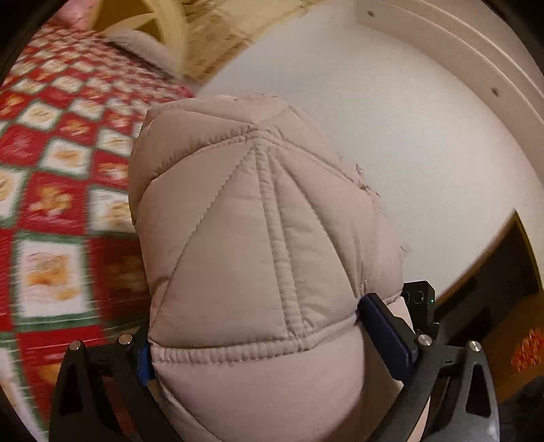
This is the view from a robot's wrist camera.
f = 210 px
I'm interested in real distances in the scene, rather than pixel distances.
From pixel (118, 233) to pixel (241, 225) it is 21.0cm.
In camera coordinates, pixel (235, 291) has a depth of 7.4cm.
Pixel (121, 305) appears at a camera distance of 15.5cm.
